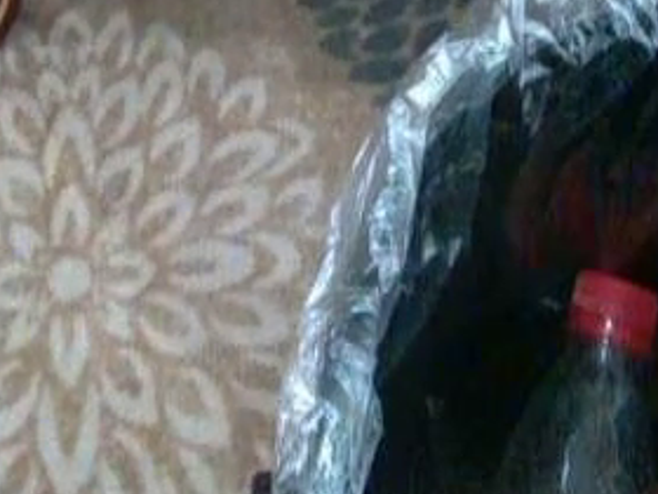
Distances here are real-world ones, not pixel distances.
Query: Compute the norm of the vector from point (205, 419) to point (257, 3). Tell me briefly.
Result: About 32 cm, straight-line.
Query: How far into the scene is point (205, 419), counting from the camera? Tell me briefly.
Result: Approximately 52 cm.
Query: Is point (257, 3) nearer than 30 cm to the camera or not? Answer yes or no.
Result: no
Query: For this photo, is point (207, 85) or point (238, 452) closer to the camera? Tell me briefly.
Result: Point (238, 452), it seems.
